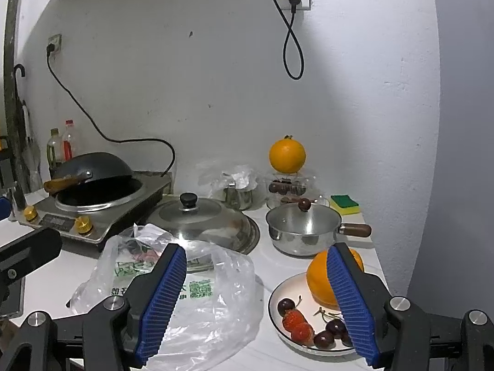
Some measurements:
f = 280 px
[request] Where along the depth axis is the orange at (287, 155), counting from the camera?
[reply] 70.1 centimetres.
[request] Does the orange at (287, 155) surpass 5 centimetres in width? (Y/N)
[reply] Y
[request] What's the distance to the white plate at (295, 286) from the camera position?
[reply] Close to 45.4 centimetres.
